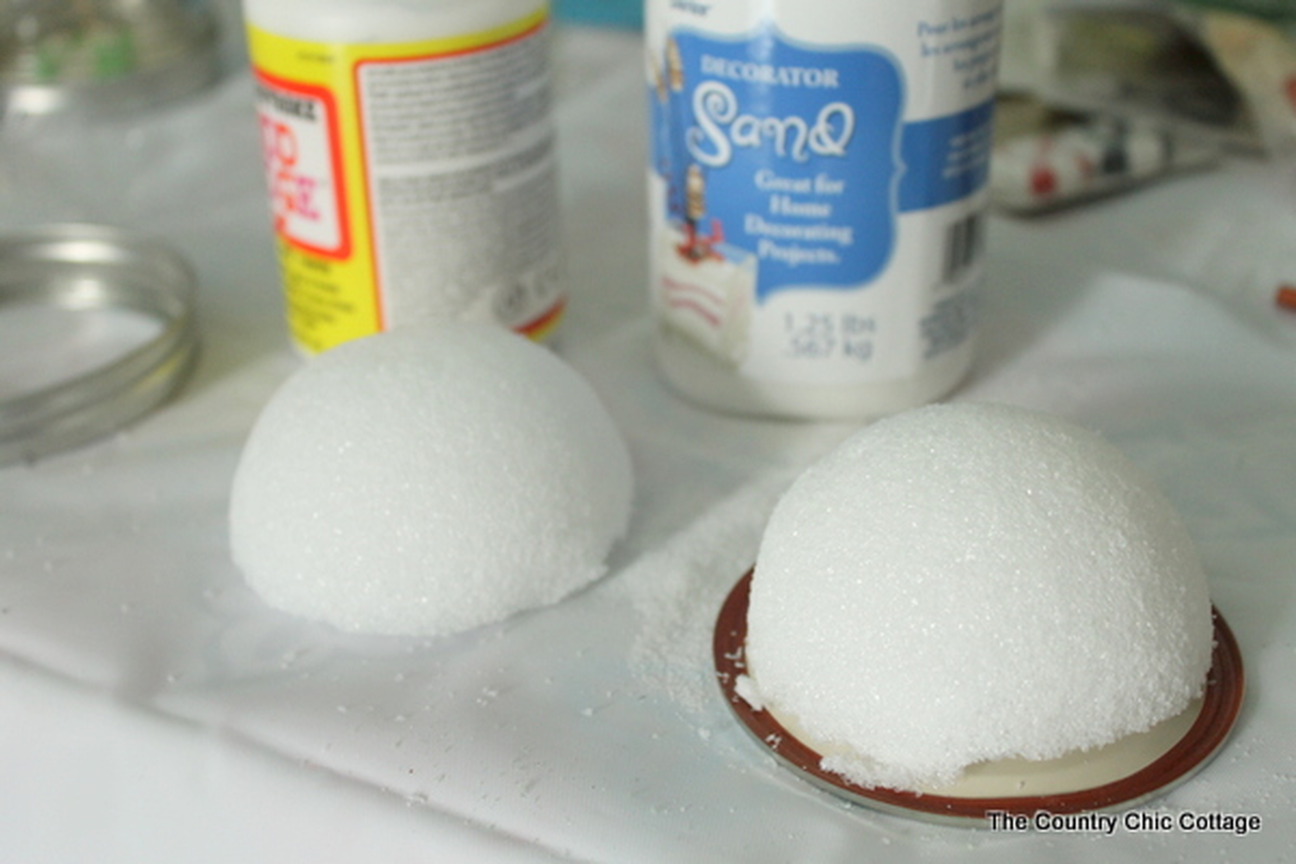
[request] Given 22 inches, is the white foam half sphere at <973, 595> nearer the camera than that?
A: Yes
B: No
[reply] A: Yes
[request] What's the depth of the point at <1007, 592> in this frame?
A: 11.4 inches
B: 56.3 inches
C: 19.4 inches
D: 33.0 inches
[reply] A: 11.4 inches
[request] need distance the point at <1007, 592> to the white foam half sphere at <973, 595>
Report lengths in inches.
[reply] 0.2 inches
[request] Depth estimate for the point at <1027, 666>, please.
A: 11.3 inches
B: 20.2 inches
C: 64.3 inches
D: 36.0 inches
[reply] A: 11.3 inches
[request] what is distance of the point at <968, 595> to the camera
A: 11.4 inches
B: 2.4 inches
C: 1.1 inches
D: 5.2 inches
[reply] A: 11.4 inches
